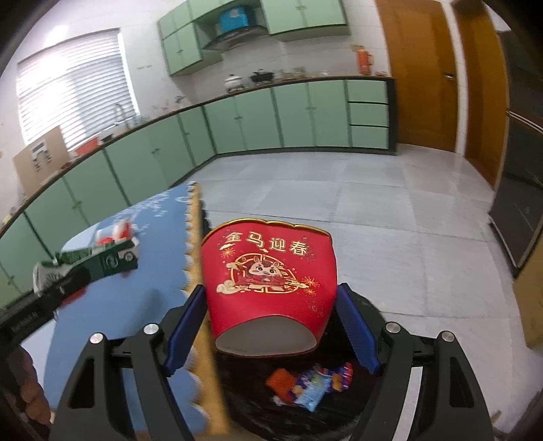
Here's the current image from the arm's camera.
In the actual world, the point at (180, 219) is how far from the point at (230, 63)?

about 2.91 m

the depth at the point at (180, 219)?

about 0.39 m

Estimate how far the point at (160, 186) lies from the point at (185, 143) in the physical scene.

about 0.60 m

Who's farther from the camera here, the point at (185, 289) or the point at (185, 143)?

the point at (185, 143)

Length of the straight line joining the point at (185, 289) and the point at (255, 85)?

about 2.56 m

